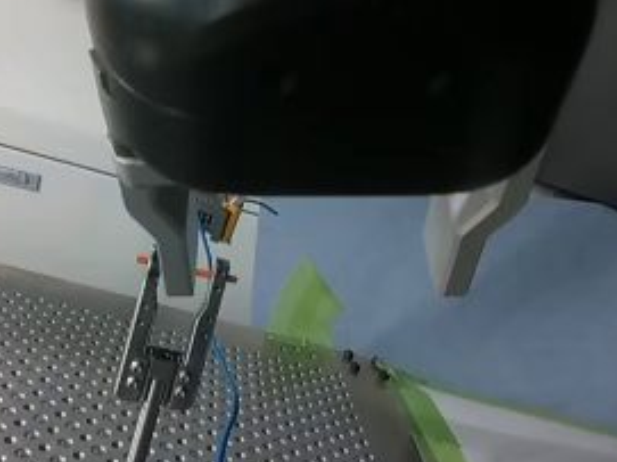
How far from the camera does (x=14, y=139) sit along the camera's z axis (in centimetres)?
109.1

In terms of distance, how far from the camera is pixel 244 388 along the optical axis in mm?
555

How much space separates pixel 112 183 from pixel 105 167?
0.031 metres

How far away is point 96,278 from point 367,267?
44.9 centimetres

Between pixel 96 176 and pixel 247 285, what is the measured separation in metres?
0.307

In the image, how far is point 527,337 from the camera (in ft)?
3.066

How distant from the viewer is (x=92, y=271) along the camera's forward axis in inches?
44.01

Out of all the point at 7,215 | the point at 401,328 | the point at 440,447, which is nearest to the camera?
the point at 440,447

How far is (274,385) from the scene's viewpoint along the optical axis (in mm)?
576

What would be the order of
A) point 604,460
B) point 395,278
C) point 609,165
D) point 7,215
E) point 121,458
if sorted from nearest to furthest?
point 121,458, point 604,460, point 395,278, point 7,215, point 609,165

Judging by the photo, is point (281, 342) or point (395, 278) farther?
point (395, 278)

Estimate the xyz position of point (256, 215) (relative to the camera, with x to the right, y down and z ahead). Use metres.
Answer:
(-0.084, -0.026, 1.102)

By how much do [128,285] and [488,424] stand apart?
2.214ft

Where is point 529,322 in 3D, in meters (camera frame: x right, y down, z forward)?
(0.298, 0.124, 0.958)

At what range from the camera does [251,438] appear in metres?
0.479

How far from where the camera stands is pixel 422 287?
0.993 m

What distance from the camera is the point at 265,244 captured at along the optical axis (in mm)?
1038

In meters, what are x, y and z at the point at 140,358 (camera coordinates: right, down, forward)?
(-0.066, 0.050, 0.266)

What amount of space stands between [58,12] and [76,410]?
1018 mm

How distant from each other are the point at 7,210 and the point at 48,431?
756 millimetres

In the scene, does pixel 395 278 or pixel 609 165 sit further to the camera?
pixel 609 165

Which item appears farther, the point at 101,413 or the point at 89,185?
the point at 89,185

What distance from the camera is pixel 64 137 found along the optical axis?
120.0cm
